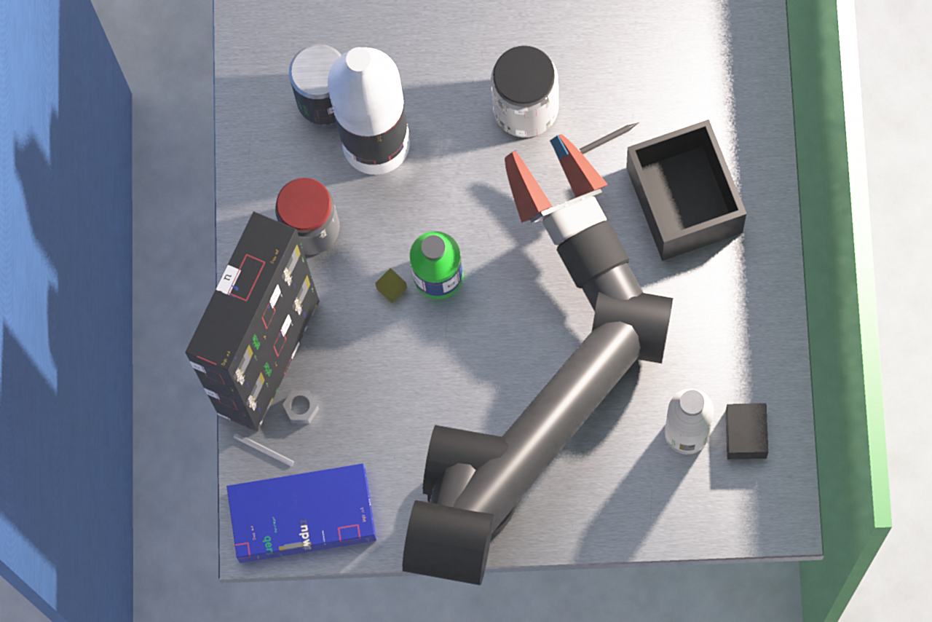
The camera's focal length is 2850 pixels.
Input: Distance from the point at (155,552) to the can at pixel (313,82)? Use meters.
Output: 1.06
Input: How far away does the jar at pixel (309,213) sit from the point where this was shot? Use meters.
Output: 3.57
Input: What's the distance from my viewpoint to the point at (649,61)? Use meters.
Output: 3.72
